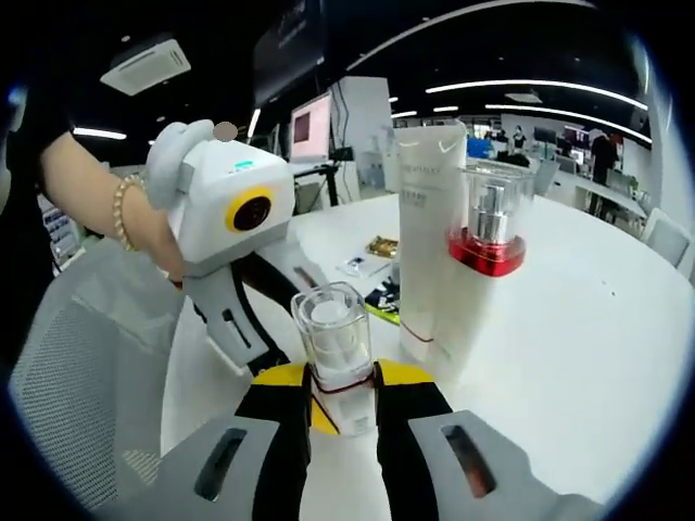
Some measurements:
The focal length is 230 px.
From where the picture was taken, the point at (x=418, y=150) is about 12 cm away.
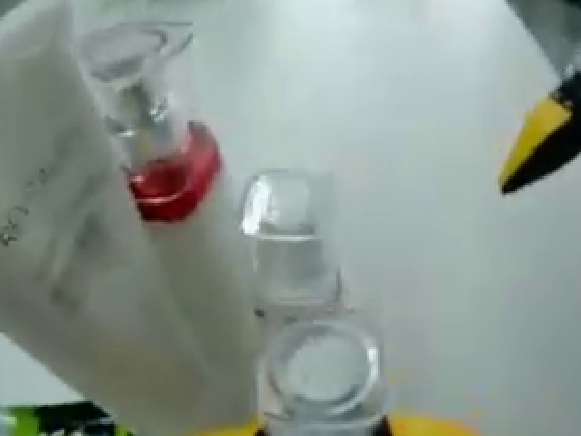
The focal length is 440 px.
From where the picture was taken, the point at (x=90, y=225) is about 9 cm away.
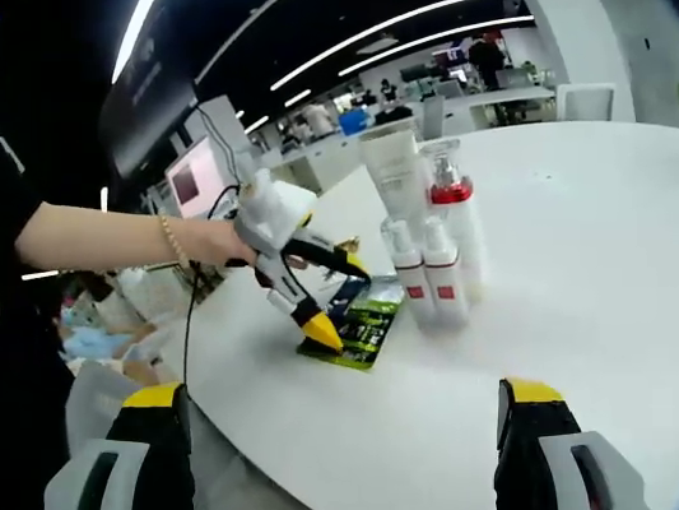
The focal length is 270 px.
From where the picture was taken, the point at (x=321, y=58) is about 430 cm away.
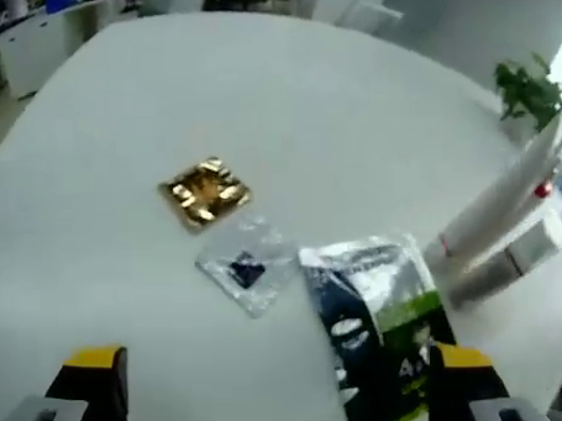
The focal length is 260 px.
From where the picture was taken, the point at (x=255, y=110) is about 31 cm away.
